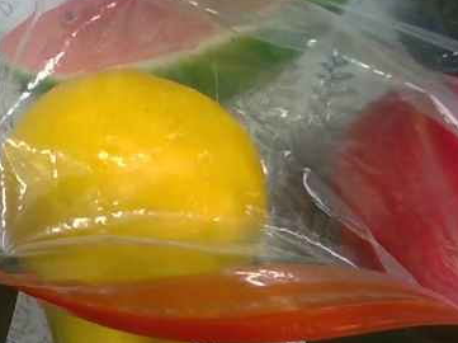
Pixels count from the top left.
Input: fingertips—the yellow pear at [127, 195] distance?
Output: 0.038 metres
